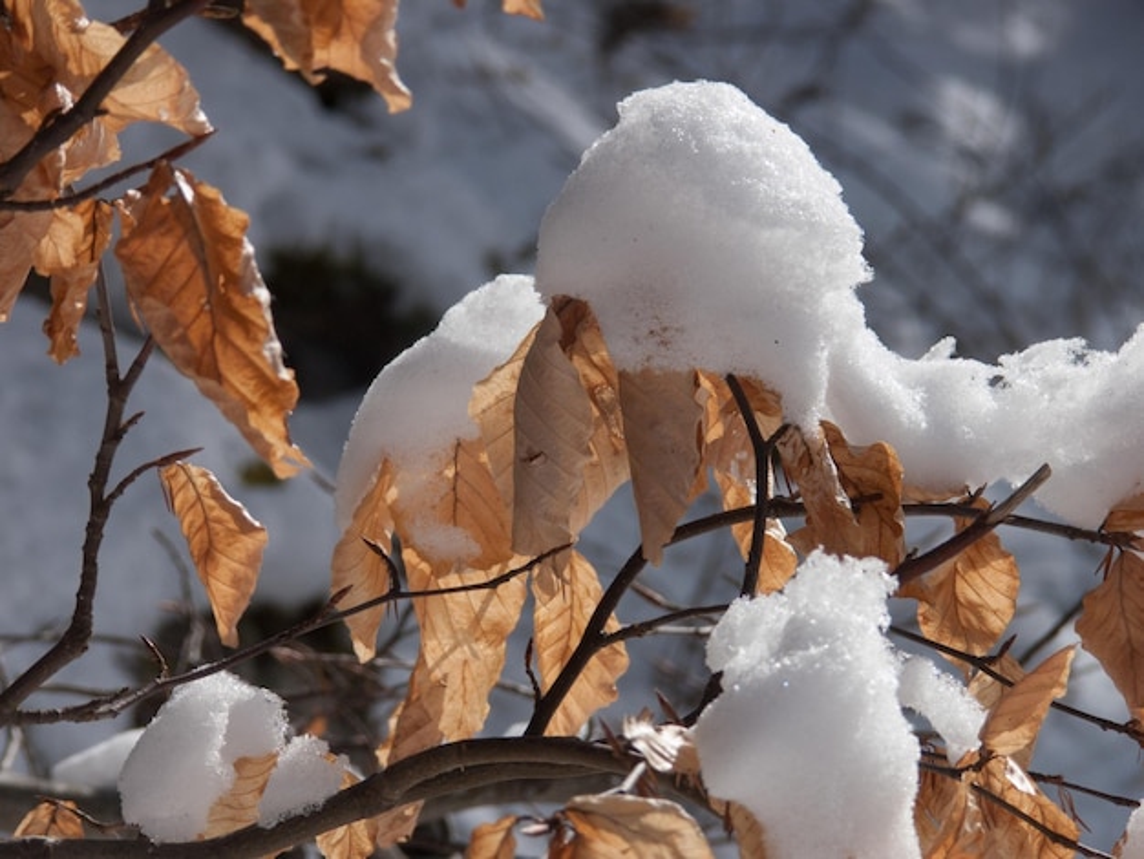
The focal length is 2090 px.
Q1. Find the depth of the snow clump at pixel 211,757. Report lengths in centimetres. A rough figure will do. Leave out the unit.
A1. 58

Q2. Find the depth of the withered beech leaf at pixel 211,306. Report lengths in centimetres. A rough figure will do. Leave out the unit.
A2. 48

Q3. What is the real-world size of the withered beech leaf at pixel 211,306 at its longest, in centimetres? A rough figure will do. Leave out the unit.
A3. 8

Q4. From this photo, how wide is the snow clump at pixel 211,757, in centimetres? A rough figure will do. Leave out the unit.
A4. 6

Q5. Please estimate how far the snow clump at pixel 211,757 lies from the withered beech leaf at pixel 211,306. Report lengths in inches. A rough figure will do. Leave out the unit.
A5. 6

